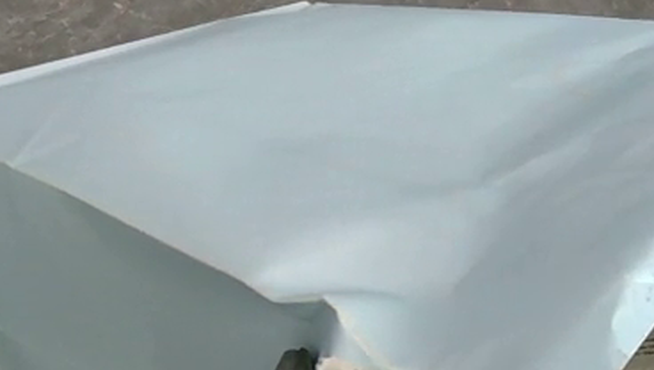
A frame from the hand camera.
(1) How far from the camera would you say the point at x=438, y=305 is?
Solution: around 126 mm
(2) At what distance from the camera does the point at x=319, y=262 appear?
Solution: around 140 mm
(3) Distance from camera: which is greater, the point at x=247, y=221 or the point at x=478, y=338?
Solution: the point at x=247, y=221
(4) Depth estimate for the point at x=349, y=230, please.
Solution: around 148 mm
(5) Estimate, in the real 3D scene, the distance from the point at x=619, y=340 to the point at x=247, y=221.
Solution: around 77 mm
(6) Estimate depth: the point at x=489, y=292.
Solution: around 125 mm
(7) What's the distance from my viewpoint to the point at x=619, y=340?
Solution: around 110 mm
